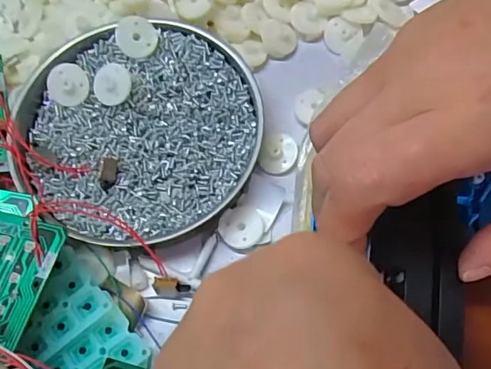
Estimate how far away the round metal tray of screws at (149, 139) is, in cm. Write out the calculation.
Edge pixels: (13, 120), (263, 120)
Actual size: about 14.0 cm
Size in the image = 263 - 13 = 250 px
Focal length: about 490 px
Distance from the camera = focal length * actual size / size in the image = 490 * 14.0 / 250 = 27.4 cm
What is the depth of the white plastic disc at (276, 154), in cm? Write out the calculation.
Edge pixels: (278, 132), (278, 176)
Actual size: about 2.5 cm
Size in the image = 176 - 132 = 44 px
Distance from the camera = focal length * actual size / size in the image = 490 * 2.5 / 44 = 27.8 cm
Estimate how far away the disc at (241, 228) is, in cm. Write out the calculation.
Edge pixels: (218, 228), (264, 228)
Actual size: about 2.5 cm
Size in the image = 264 - 218 = 46 px
Distance from the camera = focal length * actual size / size in the image = 490 * 2.5 / 46 = 26.6 cm
